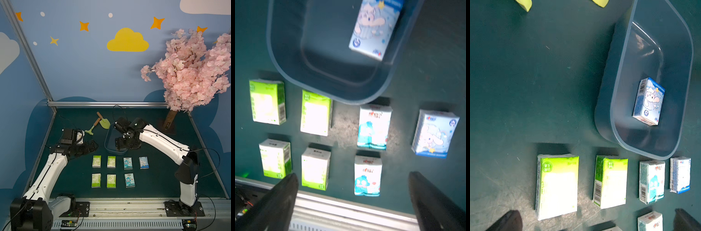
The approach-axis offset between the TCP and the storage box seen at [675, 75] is 9.7 inches.
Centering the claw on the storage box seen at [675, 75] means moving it 6.0 inches to the right and 1.0 inches up.
